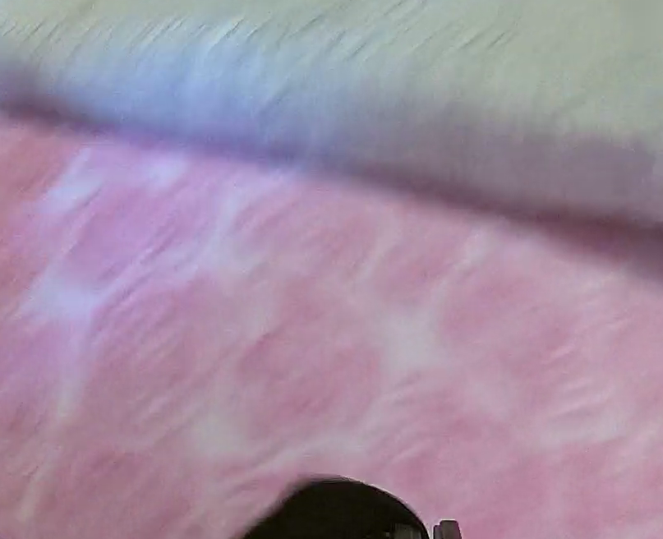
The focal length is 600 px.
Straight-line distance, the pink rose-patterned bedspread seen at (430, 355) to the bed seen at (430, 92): 22.4 cm.
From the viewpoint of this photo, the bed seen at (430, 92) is 49.8 cm away.
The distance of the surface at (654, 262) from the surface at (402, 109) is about 26.3 cm.
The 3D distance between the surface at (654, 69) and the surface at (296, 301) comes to 36.3 cm.
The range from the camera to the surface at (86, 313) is 45.4 cm.
